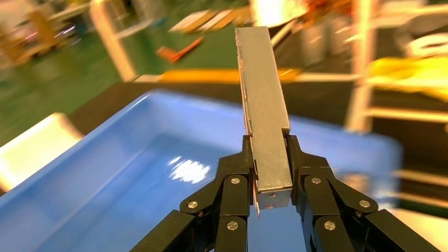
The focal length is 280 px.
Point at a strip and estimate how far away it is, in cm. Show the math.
Position in the image: (262, 102)
Edge pixels: (244, 118), (286, 113)
Apparent size = sqrt((286 - 244)^2 + (118 - 113)^2) = 42 px
Real size ≈ 2.5 cm
Depth = focal length * real size / apparent size = 280 * 2.5 / 42 = 16.7 cm
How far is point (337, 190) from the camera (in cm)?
11.4
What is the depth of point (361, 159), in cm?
33.1
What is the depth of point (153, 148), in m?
0.426
